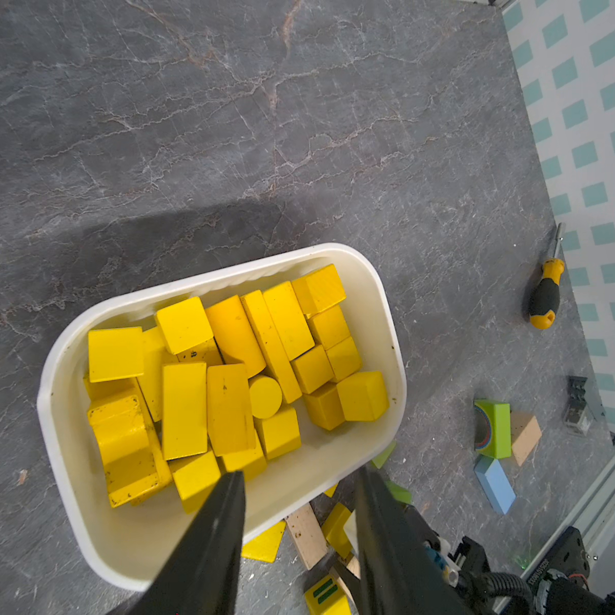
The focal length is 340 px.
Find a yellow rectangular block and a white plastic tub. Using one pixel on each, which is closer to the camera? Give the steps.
Yellow rectangular block: pixel (185, 376), depth ≈ 24.5 cm
White plastic tub: pixel (127, 536), depth ≈ 21.6 cm
Compare the depths: 21.6 < 24.5
Closer to the camera: white plastic tub
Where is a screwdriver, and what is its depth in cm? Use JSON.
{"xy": [544, 302], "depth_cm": 47.7}
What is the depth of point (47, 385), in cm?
18.1
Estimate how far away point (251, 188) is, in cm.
31.4
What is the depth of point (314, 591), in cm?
30.3
